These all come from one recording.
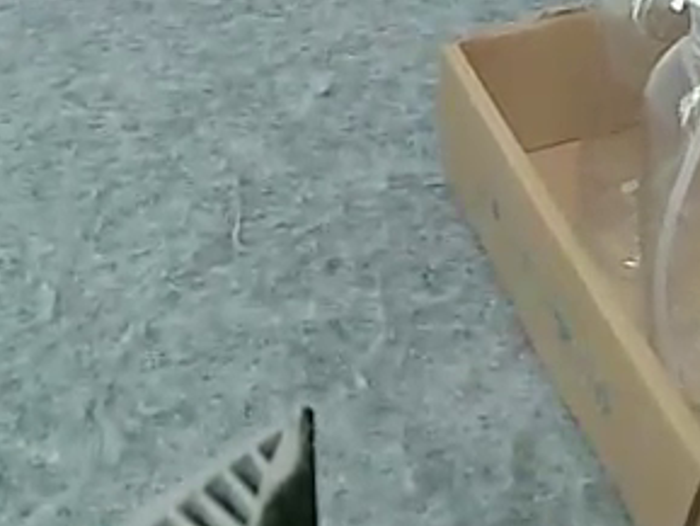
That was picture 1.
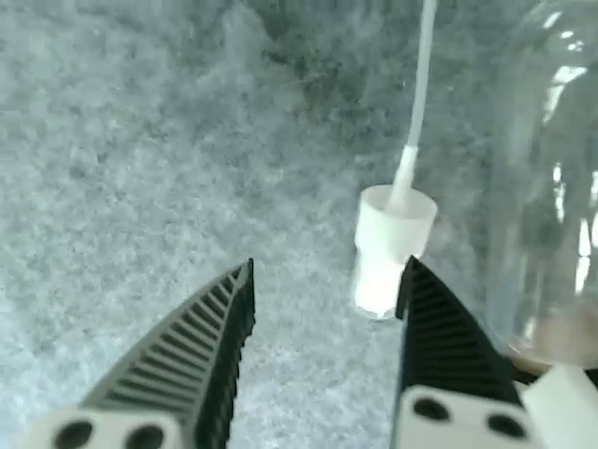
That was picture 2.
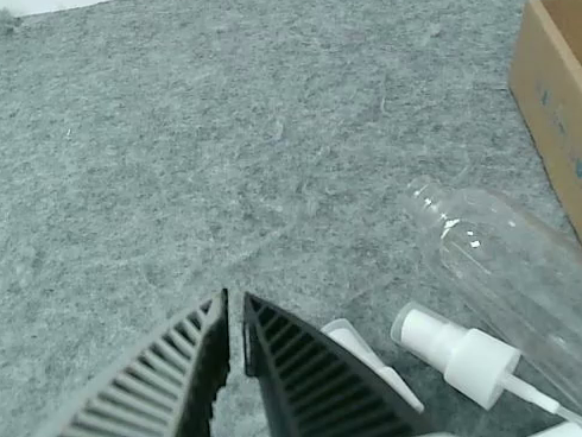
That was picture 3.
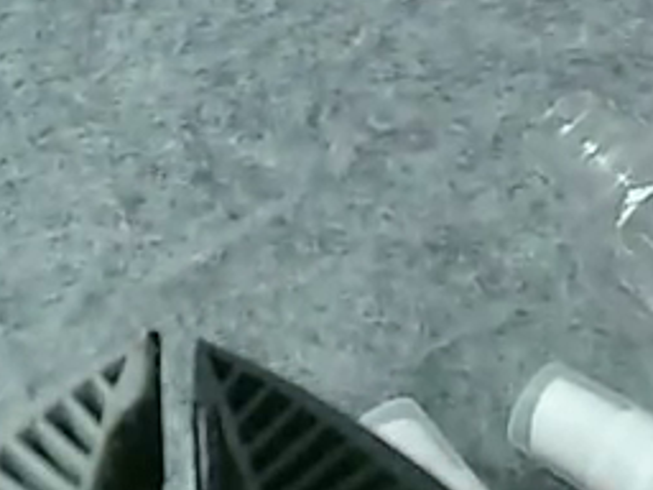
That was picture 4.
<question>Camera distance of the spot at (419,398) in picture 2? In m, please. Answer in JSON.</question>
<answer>{"value_m": 0.077}</answer>
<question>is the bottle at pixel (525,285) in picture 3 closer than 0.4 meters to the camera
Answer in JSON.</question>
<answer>{"value": true}</answer>
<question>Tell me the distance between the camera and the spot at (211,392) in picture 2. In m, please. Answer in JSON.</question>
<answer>{"value_m": 0.086}</answer>
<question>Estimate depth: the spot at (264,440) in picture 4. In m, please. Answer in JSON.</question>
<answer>{"value_m": 0.111}</answer>
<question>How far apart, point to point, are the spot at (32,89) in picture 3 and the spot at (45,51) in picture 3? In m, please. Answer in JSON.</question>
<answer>{"value_m": 0.035}</answer>
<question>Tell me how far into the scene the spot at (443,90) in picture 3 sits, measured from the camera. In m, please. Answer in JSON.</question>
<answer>{"value_m": 0.256}</answer>
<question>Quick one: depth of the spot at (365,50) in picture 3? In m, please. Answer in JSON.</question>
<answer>{"value_m": 0.284}</answer>
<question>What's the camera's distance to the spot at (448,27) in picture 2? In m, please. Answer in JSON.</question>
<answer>{"value_m": 0.139}</answer>
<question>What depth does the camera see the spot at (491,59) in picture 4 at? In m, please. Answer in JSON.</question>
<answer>{"value_m": 0.237}</answer>
